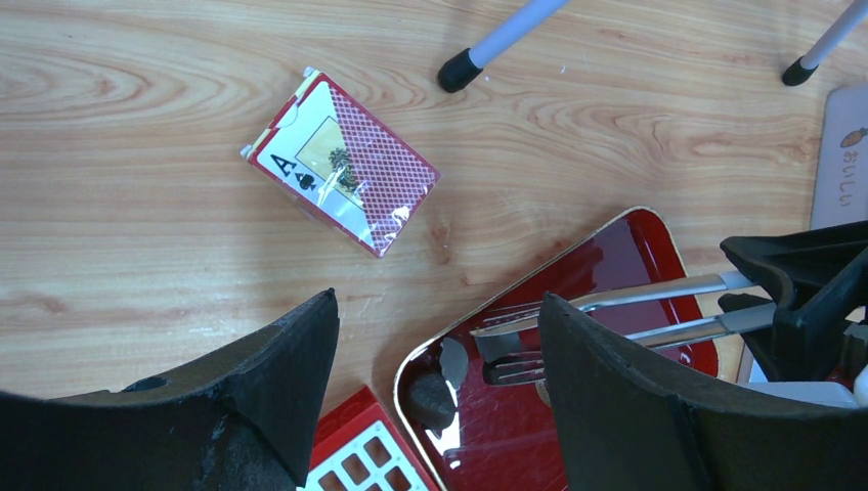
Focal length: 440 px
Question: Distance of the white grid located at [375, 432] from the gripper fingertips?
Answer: 130 millimetres

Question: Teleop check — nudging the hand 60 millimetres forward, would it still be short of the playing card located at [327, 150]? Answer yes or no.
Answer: Yes

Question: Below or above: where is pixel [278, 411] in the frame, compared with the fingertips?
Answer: Below

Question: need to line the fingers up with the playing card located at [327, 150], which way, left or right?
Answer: Left

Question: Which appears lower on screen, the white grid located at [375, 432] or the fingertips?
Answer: The white grid located at [375, 432]

